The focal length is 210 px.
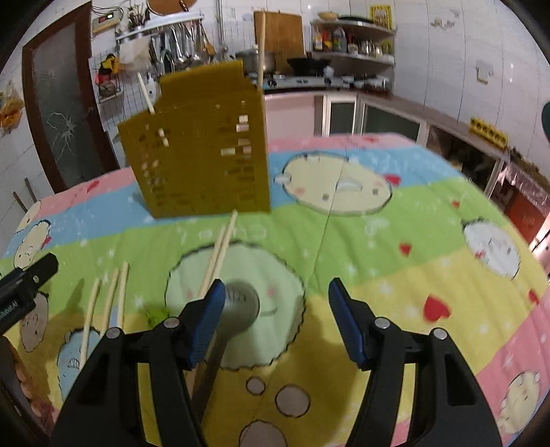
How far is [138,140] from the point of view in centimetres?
16.7

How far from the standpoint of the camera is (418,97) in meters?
1.222

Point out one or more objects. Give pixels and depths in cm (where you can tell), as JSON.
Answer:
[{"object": "metal spoon", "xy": [236, 306], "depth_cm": 14.8}, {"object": "dark door", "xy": [61, 113]}]

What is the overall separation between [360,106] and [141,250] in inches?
60.96

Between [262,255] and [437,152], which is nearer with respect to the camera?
[262,255]

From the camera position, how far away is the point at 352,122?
4.420ft

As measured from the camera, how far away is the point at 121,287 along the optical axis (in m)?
0.153

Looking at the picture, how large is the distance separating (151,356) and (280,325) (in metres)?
0.099

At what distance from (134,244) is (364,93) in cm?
163.0

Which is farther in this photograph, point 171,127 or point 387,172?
point 387,172

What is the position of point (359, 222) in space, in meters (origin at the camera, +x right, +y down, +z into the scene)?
(0.084, -0.003, 0.202)

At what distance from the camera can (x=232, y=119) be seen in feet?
0.543

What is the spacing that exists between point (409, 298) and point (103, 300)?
275 mm

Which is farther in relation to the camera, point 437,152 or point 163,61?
point 437,152

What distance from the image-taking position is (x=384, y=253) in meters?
0.170

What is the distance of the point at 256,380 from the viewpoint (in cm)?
10.8

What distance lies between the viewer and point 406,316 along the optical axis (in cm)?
12.6

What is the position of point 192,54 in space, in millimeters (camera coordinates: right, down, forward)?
(-540, -1114, 960)
